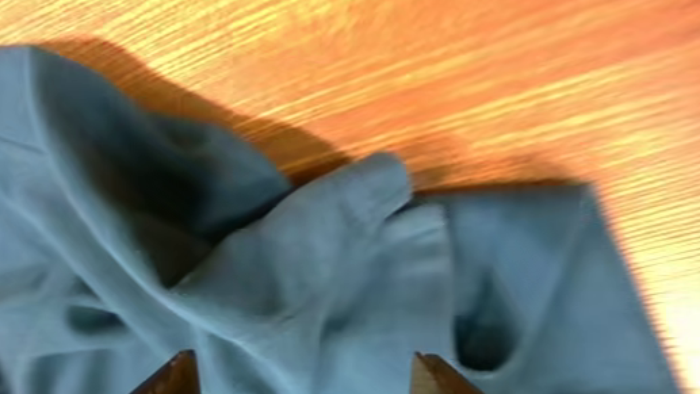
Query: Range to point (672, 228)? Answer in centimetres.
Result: approx. 18.7 centimetres
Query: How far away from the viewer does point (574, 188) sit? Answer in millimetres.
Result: approx. 191 millimetres
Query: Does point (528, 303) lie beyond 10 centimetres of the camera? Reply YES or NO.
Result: YES
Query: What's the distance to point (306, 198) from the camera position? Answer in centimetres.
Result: approx. 18.6 centimetres
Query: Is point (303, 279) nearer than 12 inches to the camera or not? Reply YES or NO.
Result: YES
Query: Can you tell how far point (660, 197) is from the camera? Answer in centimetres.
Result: approx. 18.6 centimetres
